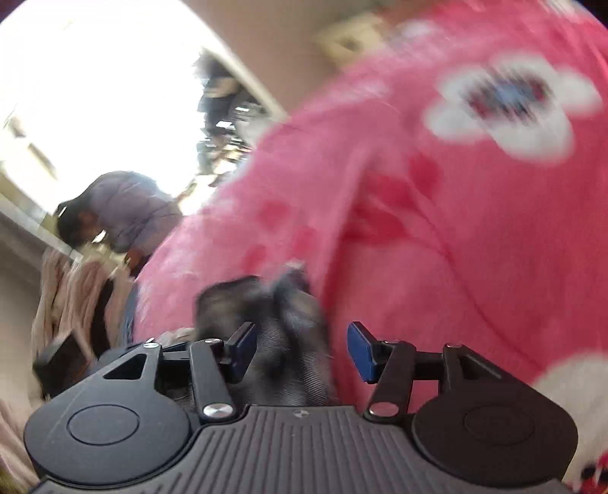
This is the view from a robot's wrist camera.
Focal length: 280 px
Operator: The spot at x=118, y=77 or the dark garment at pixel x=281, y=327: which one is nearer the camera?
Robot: The dark garment at pixel x=281, y=327.
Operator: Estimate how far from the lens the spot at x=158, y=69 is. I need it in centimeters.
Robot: About 205.3 centimeters.
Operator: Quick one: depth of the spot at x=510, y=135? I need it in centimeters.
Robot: About 18.9 centimeters.
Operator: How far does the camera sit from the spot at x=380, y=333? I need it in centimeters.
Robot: About 17.8 centimeters.
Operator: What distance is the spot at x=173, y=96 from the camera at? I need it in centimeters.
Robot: About 228.1 centimeters.
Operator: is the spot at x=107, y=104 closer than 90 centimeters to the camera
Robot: No.
